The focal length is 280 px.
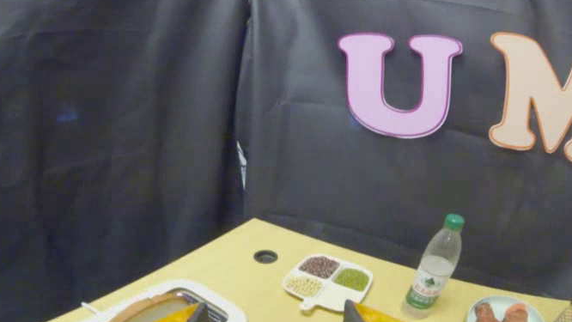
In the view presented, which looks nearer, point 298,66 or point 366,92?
point 366,92

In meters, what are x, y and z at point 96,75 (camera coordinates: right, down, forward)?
(-0.443, -0.254, 0.531)

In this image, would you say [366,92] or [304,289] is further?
[366,92]

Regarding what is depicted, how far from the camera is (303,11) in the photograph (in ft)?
2.286

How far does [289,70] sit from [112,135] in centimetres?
49.6

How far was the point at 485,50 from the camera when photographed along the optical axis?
46.7 cm

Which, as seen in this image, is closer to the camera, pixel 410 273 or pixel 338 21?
pixel 410 273

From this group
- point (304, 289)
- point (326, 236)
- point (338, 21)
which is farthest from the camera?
point (326, 236)

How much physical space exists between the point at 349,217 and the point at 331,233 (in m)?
0.081

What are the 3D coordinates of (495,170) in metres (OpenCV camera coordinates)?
(0.474, 0.004, 0.509)

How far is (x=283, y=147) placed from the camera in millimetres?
798

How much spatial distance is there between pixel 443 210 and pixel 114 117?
32.92 inches

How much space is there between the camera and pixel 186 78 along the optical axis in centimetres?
68.9

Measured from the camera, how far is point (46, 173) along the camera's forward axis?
1.560ft

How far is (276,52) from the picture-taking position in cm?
74.3

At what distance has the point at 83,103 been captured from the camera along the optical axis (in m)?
0.524

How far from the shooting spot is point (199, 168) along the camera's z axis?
0.739m

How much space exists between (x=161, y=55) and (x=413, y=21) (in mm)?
626

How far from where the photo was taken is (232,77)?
2.451 feet

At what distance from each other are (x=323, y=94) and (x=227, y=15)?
0.390 metres

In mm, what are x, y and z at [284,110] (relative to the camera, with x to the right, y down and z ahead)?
(-3, -163, 774)

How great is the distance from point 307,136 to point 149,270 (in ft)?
2.074

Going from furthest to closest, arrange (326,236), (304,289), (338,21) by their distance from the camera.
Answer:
(326,236), (338,21), (304,289)
